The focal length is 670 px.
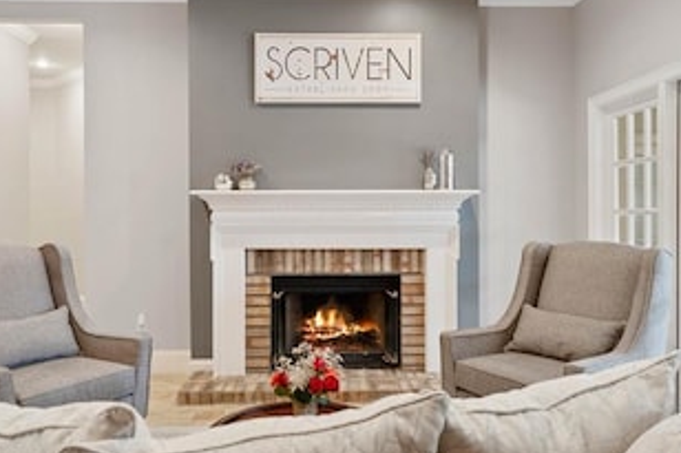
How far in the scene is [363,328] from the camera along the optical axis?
4.60 m

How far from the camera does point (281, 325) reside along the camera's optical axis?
4.49 meters

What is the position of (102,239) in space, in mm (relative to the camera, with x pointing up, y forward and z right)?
(-86, 4649, -1651)

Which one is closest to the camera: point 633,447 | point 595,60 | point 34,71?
point 633,447

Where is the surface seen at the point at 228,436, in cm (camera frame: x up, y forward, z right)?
(-30, 96, -16)

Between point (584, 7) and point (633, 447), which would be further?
point (584, 7)

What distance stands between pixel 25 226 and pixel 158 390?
263cm

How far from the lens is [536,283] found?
11.2ft

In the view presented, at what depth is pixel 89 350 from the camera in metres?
3.26

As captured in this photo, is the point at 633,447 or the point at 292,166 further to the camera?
the point at 292,166

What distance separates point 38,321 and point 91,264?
1537 mm

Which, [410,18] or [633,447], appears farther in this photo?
[410,18]

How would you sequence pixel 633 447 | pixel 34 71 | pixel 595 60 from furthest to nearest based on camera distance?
1. pixel 34 71
2. pixel 595 60
3. pixel 633 447

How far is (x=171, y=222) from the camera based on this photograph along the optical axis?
4.66 meters

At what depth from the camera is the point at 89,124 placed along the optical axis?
15.0 ft

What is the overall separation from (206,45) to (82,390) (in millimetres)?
2396

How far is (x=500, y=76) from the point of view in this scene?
4.67 meters

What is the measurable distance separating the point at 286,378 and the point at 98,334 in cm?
124

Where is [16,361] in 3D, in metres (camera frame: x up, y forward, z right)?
(-0.60, 3.02, -1.45)

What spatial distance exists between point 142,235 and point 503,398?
3931 millimetres

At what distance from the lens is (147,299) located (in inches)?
184

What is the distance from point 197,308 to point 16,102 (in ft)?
9.11

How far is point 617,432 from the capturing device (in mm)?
1024
